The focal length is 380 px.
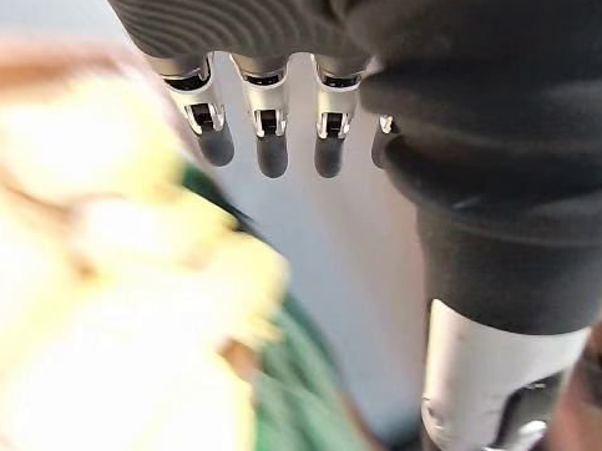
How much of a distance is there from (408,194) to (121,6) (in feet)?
0.237

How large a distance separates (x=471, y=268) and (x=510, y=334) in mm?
16

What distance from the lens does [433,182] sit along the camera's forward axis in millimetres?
62

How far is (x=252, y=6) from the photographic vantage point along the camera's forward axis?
0.253 ft

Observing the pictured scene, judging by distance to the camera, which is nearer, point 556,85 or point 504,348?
point 556,85

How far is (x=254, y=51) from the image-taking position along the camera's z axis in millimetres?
91

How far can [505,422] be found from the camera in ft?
0.265

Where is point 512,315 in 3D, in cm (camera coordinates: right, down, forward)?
(3.9, 1.7, 6.7)

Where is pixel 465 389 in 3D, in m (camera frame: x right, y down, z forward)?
(0.037, 0.036, 0.079)

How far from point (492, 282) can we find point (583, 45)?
0.038m

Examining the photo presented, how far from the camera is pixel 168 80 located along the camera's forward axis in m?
0.134

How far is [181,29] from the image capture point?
0.088 meters

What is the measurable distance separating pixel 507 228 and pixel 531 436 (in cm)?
5.9

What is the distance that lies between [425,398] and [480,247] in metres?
0.049

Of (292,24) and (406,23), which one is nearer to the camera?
(406,23)

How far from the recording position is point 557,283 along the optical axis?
0.062 m

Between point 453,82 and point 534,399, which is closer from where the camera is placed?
point 453,82

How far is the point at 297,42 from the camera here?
0.087 meters

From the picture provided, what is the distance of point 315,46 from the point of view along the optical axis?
0.290 feet

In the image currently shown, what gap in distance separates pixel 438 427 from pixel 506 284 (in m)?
0.047

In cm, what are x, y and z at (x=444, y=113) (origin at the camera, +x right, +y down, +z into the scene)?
(2.1, -1.6, 5.5)
